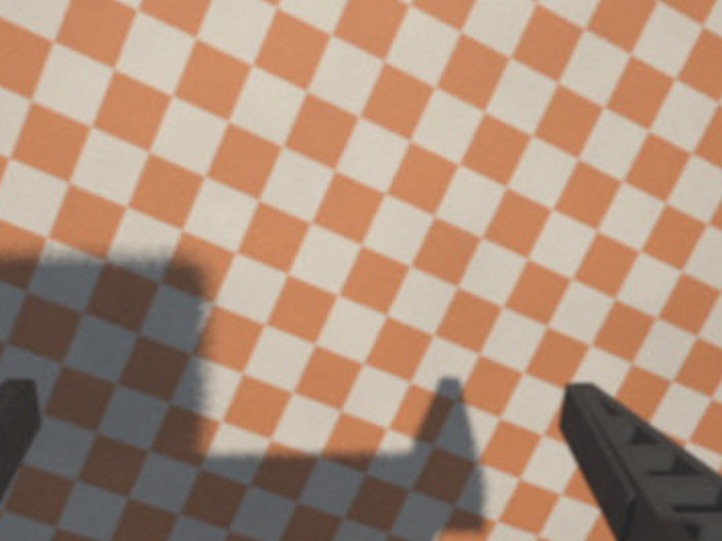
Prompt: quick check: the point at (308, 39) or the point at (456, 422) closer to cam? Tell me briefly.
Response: It's the point at (308, 39).

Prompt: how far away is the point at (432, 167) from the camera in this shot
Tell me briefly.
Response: Approximately 7.4 inches.

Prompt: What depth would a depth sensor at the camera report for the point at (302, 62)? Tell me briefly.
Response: The camera is 6.9 inches from the point at (302, 62).

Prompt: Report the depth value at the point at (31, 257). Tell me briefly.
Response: About 6.8 inches.

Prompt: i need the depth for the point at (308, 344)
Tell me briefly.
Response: The point at (308, 344) sits about 7.5 inches away.

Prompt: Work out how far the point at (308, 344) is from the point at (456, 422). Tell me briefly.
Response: I get 1.8 inches.

